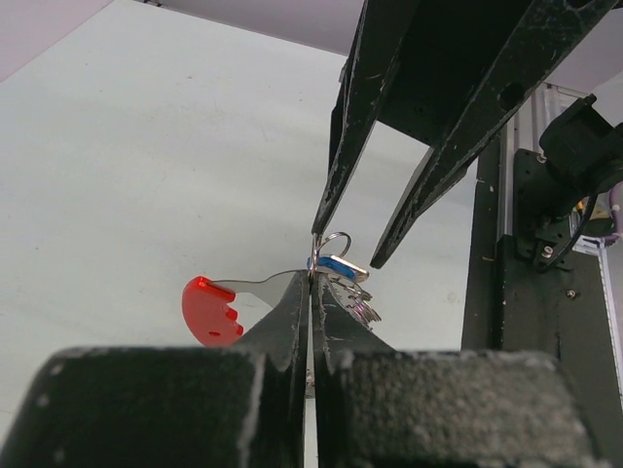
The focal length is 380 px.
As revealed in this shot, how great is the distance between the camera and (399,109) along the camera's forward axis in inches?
6.71

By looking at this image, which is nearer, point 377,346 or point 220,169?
point 377,346

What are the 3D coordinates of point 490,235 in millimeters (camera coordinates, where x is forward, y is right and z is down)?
(499, 231, -2)

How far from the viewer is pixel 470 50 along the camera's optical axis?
0.144m

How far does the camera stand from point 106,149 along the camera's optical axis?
504mm

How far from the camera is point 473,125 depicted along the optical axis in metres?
0.140

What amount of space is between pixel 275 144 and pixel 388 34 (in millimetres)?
415

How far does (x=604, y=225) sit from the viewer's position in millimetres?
506

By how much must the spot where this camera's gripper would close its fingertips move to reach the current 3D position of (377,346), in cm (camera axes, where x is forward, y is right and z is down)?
(-7.2, 1.5, 0.5)

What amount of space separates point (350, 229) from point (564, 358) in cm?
26.8

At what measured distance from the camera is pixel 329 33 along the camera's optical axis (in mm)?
721

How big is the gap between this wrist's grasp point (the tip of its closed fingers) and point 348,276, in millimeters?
22

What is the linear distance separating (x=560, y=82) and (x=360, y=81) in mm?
725

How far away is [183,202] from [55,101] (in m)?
0.273

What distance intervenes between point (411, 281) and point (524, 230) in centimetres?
16.9

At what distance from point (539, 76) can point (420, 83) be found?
0.047 m

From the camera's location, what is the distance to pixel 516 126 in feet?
2.024

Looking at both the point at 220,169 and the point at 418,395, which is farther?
the point at 220,169

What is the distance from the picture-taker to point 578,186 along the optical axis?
421mm

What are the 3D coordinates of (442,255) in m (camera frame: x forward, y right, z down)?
(0.464, 0.156, 0.023)

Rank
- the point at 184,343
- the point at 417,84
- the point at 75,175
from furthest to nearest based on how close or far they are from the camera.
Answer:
the point at 75,175 → the point at 184,343 → the point at 417,84

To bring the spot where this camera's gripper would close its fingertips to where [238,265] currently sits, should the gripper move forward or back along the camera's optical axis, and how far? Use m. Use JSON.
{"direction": "forward", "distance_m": 0.277}

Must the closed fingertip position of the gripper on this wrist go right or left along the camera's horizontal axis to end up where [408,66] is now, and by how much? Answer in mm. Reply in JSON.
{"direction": "right", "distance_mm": 41}

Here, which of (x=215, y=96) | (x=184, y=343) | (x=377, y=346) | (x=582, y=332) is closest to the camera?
(x=377, y=346)

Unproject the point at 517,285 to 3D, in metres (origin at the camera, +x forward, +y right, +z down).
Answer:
(0.443, 0.238, 0.056)

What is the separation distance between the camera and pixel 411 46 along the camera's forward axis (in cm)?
15.3

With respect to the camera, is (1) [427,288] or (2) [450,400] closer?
(2) [450,400]
